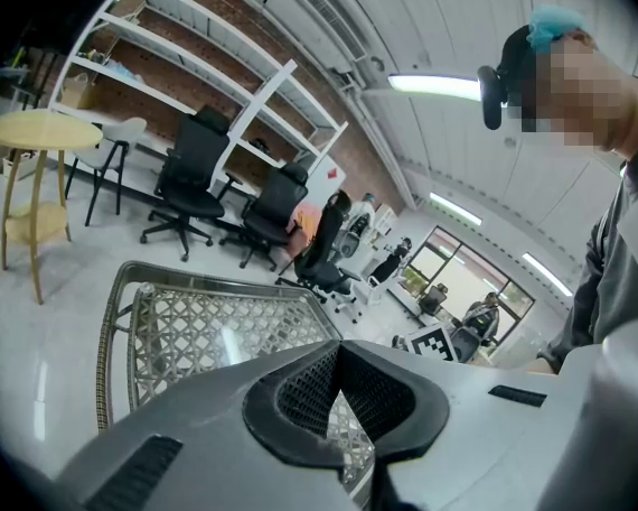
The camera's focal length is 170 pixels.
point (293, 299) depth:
24.2 in
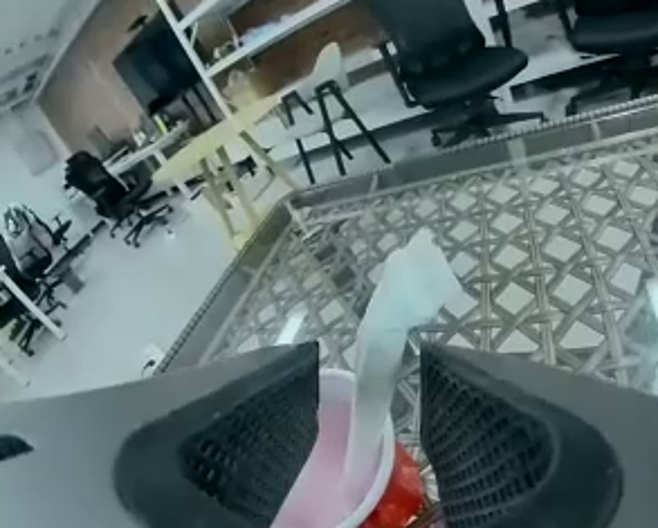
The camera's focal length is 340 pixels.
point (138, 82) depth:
111.7 in
